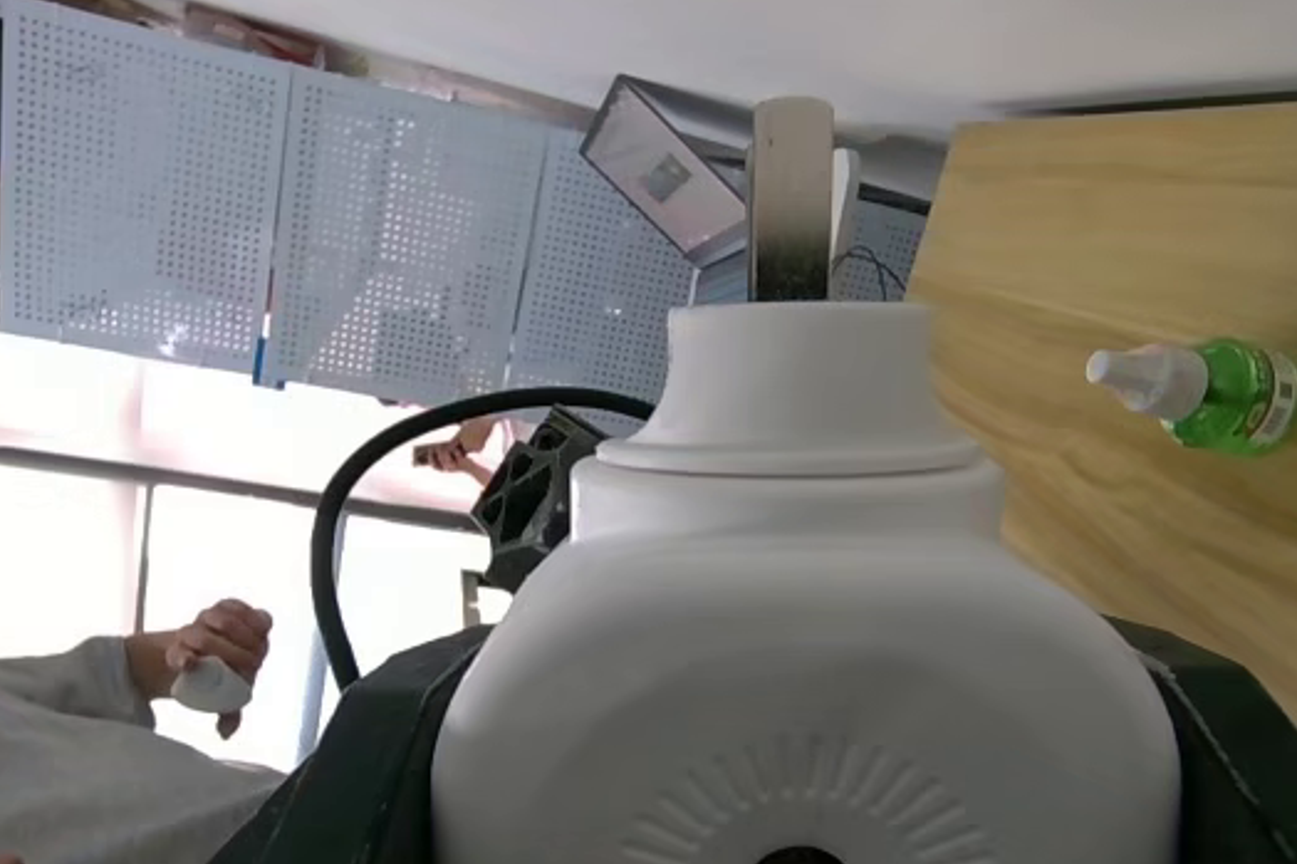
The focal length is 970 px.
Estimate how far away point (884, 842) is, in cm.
7.1
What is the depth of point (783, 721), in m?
0.069
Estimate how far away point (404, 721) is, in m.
0.074
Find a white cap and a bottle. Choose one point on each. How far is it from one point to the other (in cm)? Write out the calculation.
White cap: pixel (1159, 380), depth ≈ 36.3 cm
Bottle: pixel (1223, 397), depth ≈ 36.7 cm
Offset across the image ≈ 2.7 cm
Depth offset = 36.7 − 36.3 = 0.4 cm
Distance = √(offset across the image² + depth offset²) = √(2.7² + 0.4²) = 2.7 cm
